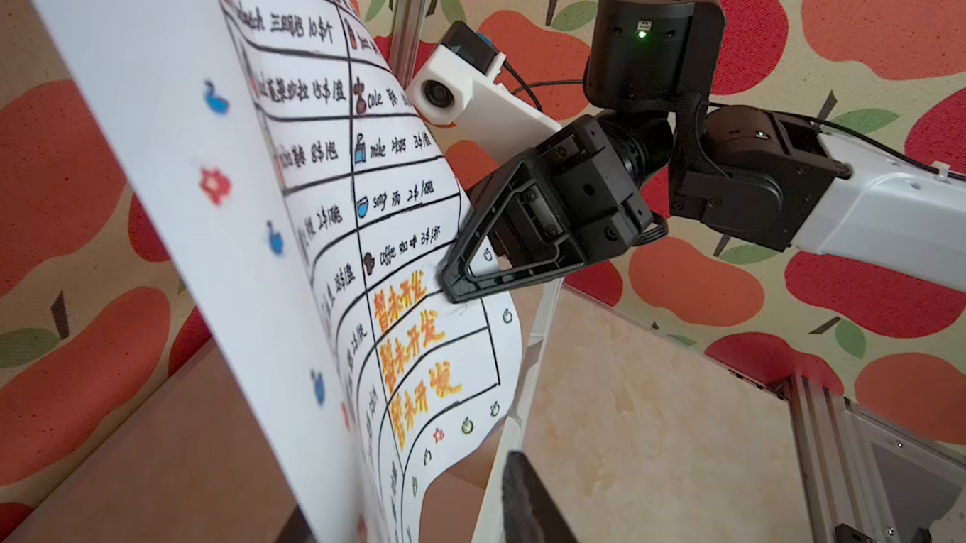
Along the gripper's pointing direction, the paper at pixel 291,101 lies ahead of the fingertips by 65 millimetres.
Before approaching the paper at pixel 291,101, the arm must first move 37 millimetres to the left and 53 millimetres up.
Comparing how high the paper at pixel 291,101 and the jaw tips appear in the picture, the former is higher.
